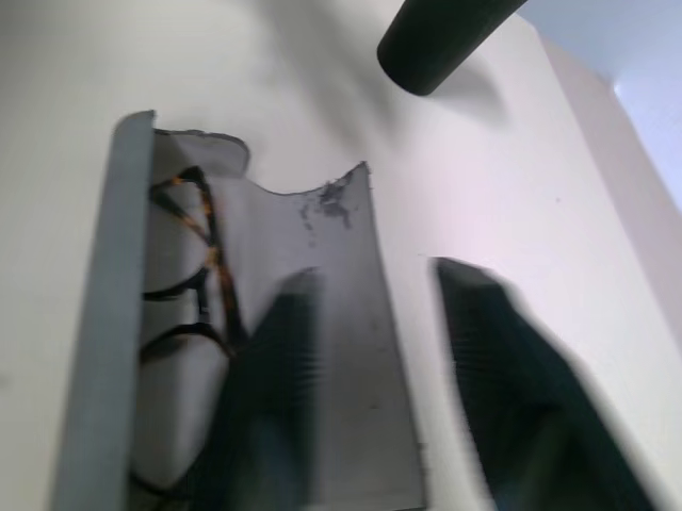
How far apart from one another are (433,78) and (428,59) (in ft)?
0.076

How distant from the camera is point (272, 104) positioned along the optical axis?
252 mm

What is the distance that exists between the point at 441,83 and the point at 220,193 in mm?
266

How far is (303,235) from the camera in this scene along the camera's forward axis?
0.705 ft

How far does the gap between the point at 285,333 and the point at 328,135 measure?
21.1 cm

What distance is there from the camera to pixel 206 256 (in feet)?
0.606

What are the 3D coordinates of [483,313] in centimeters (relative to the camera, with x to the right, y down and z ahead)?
(2.6, 1.0, 7.4)

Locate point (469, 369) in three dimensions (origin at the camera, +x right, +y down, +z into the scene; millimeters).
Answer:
(25, 21, 77)

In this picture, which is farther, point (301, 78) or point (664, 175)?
point (664, 175)

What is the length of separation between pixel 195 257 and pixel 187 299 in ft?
0.066

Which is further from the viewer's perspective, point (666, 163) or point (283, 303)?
point (666, 163)

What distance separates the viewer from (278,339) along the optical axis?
2.78 inches

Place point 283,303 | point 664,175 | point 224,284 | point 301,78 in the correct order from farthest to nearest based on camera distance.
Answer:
point 664,175, point 301,78, point 224,284, point 283,303

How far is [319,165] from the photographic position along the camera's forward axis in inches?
9.69

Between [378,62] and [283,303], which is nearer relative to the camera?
[283,303]

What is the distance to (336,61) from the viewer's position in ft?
1.023

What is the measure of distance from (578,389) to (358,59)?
0.320 m

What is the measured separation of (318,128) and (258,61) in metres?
0.058

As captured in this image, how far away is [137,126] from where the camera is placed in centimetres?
16.3

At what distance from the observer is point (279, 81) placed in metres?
0.267

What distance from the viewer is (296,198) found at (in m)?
0.225

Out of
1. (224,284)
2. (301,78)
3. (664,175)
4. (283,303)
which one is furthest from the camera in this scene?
(664,175)

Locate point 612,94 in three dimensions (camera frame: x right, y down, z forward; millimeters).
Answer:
(440, -256, 664)
